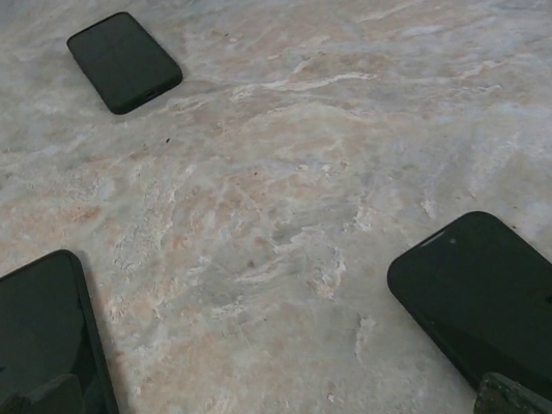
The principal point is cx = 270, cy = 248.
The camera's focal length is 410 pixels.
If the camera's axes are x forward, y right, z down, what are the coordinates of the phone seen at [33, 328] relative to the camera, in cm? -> [24.4, -14.4, 4.8]
